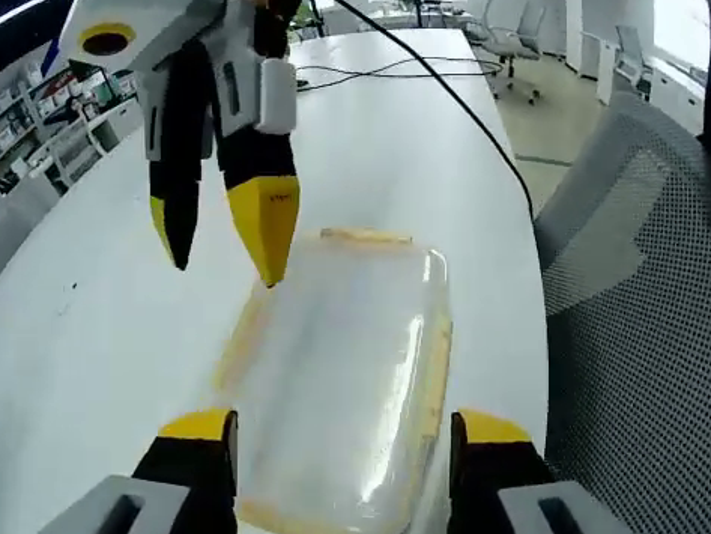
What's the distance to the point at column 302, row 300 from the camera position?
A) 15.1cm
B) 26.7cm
B
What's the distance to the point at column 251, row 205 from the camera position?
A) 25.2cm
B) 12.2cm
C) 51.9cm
B
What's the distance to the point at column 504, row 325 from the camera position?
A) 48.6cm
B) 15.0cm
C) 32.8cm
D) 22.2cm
D
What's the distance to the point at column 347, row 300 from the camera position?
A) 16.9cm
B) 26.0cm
B
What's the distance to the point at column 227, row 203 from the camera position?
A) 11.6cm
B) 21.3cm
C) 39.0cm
C
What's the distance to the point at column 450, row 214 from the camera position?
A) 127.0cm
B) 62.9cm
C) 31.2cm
C
